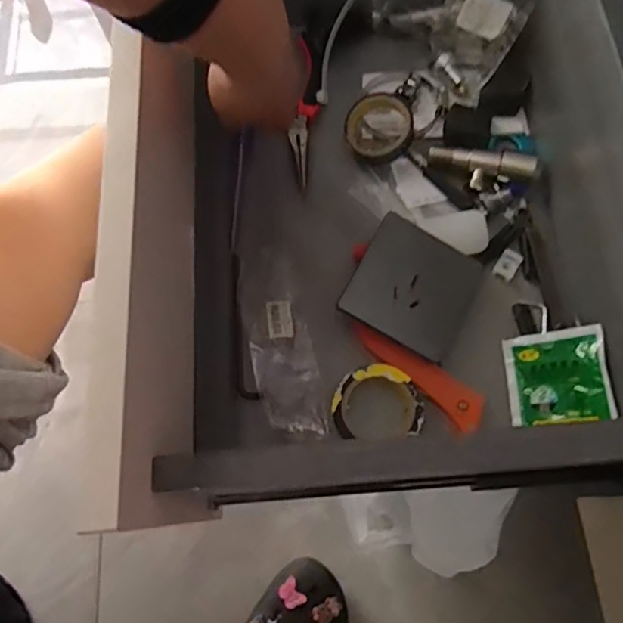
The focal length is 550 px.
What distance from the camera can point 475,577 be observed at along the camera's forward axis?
617 mm

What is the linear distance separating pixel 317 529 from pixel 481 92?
1.617ft

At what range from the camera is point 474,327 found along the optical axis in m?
0.415

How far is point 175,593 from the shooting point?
24.58 inches

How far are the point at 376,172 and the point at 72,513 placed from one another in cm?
52.5

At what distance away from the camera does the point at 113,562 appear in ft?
2.061

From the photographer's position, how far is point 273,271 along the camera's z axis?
0.442m

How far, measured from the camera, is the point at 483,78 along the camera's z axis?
477 millimetres

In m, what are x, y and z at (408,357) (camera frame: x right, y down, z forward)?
(0.072, 0.034, 0.405)

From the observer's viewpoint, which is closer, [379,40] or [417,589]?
[379,40]

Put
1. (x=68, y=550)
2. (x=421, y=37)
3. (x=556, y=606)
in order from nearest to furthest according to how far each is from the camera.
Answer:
(x=421, y=37)
(x=556, y=606)
(x=68, y=550)

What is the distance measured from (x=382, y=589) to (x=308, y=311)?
15.19 inches

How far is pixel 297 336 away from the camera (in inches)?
16.85

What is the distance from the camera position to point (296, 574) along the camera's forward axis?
0.565 meters

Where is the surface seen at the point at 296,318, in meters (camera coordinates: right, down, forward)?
(-0.012, 0.006, 0.433)

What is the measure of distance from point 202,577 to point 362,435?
35.7 centimetres

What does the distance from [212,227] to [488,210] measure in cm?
22.2

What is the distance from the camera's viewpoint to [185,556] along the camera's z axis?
636mm

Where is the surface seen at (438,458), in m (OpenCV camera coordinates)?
(0.089, 0.103, 0.383)

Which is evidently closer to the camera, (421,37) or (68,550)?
(421,37)

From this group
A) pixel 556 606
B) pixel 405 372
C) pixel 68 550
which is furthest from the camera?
pixel 68 550

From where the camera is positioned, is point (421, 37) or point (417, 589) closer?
point (421, 37)

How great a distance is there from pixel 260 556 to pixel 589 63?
1.897 ft
